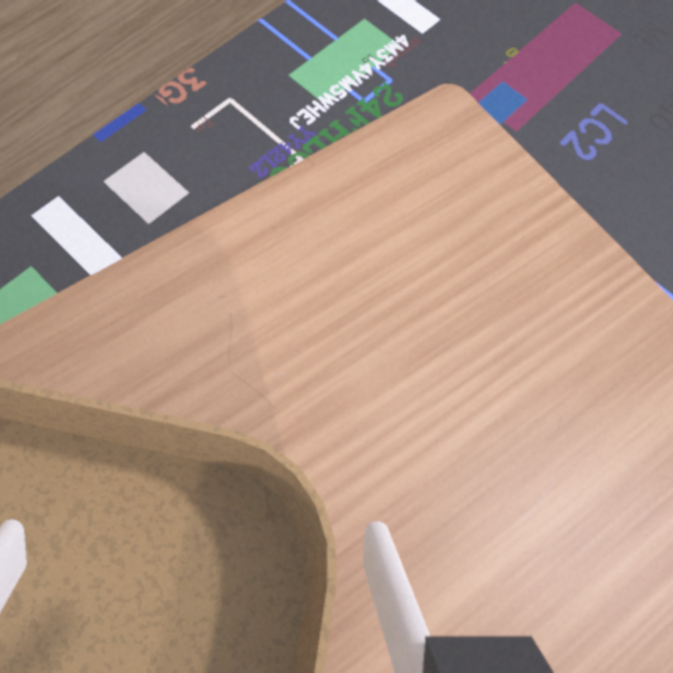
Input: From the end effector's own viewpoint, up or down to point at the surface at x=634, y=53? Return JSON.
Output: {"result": "up"}
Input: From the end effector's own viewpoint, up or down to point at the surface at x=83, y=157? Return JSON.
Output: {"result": "up"}
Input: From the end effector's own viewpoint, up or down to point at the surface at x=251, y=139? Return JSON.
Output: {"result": "up"}
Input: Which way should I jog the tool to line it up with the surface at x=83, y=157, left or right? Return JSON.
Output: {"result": "left"}
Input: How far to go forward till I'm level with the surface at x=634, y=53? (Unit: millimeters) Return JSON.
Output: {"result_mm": 251}
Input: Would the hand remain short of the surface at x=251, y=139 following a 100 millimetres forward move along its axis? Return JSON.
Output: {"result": true}
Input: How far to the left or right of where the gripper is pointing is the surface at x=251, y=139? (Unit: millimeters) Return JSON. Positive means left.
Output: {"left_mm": -12}
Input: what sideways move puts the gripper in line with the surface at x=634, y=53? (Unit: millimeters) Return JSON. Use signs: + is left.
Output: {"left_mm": -213}
